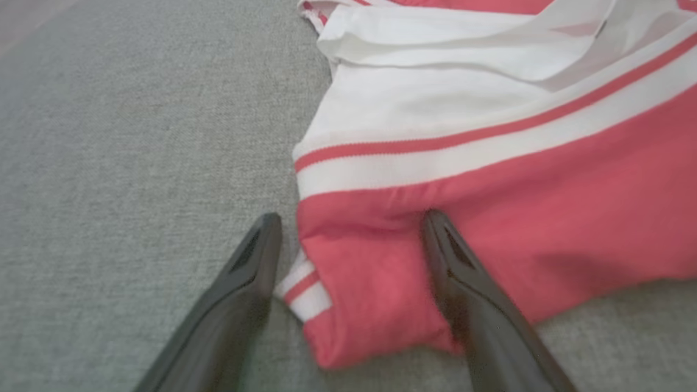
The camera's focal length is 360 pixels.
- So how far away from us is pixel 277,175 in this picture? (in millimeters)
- Approximately 115 mm
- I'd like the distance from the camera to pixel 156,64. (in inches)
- Approximately 6.6 in
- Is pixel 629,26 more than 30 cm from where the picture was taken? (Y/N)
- N
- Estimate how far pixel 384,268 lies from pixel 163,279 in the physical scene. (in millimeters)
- Approximately 59 mm
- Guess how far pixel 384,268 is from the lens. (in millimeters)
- Approximately 89 mm
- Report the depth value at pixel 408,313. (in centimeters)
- Approximately 8.2 cm
